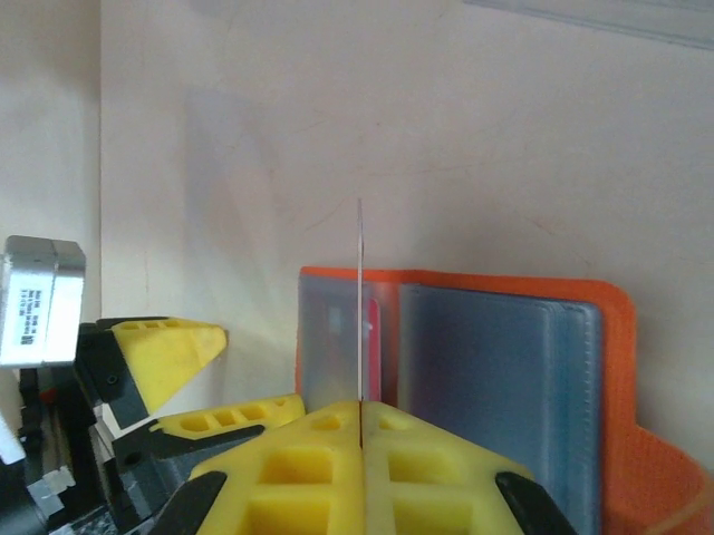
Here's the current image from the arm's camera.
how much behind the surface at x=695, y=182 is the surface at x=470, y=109 4.3 centimetres
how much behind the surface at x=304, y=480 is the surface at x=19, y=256 7.4 centimetres
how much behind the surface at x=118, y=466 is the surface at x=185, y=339 12.1 centimetres
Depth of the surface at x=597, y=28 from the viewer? 10.9 centimetres
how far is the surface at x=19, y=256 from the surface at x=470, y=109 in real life 15.8 centimetres
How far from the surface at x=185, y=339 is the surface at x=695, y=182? 24.9 centimetres
